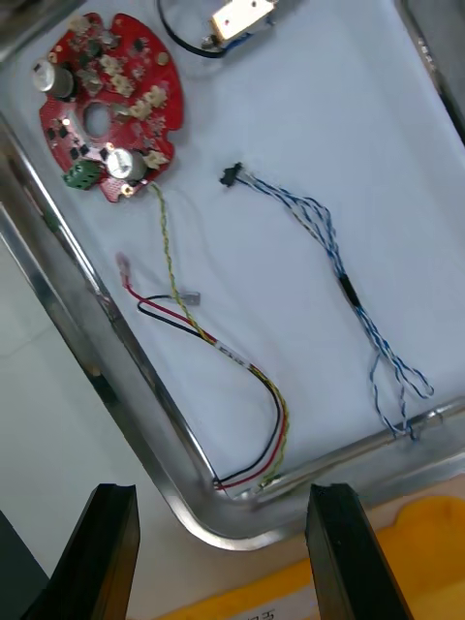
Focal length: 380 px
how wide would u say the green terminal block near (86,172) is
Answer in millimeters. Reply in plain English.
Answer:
Measured across, the green terminal block near (86,172) comes to 15 mm.
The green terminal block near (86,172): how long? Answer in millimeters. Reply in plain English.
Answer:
End to end, the green terminal block near (86,172) spans about 22 mm.
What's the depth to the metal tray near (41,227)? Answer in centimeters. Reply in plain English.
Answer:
The metal tray near (41,227) is at a depth of 22.1 cm.
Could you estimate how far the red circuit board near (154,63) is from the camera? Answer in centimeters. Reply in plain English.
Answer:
In camera coordinates, the red circuit board near (154,63) has a depth of 19.4 cm.
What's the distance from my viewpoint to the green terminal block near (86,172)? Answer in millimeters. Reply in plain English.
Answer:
The green terminal block near (86,172) is at a depth of 213 mm.
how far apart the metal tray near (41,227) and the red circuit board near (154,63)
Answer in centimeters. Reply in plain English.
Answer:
Taking depth into account, the metal tray near (41,227) and the red circuit board near (154,63) are 10.9 cm apart.
